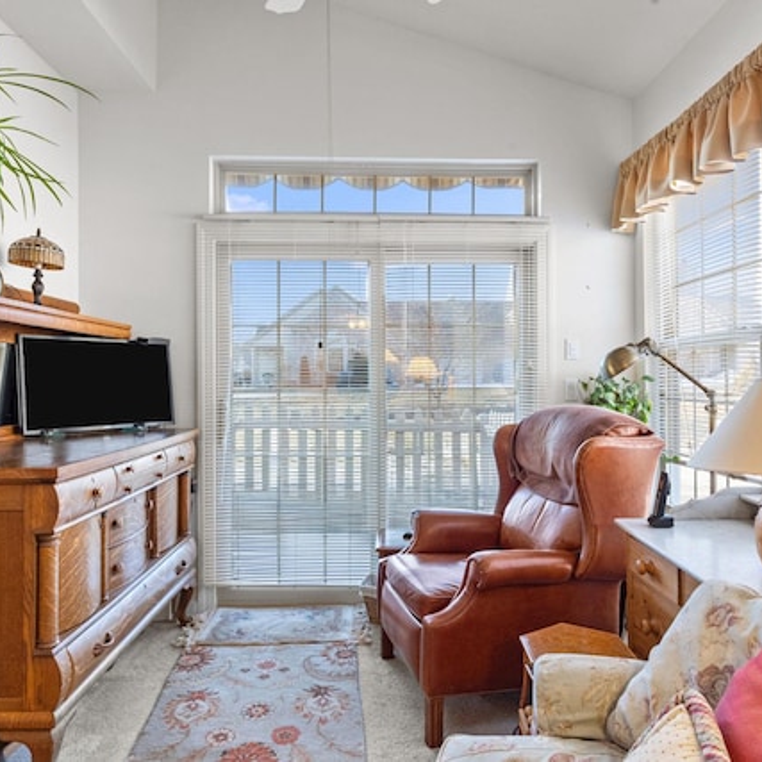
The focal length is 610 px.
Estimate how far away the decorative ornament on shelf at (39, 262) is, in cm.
257.4
